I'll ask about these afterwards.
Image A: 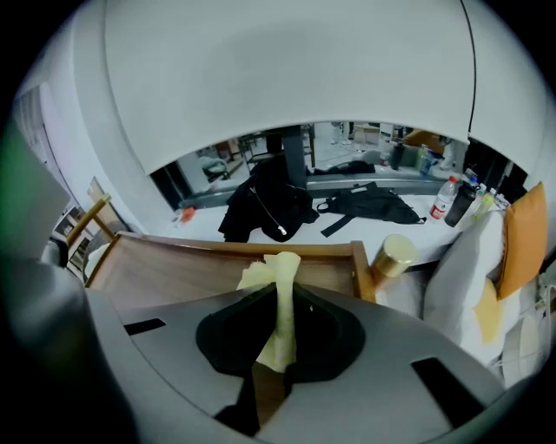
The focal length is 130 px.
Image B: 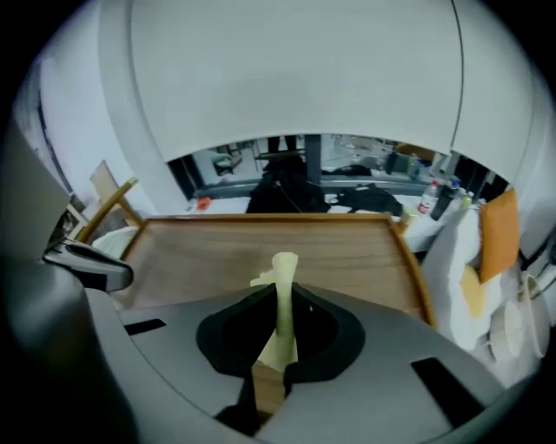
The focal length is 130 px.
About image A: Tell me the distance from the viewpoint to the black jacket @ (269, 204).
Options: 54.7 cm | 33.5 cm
54.7 cm
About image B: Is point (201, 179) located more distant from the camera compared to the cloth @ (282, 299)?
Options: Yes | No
Yes
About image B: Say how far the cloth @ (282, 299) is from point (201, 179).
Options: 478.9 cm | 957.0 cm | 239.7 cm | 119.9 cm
119.9 cm
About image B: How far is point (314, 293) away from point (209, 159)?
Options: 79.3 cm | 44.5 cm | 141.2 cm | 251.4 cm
141.2 cm
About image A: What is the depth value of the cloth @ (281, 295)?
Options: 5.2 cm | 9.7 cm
9.7 cm
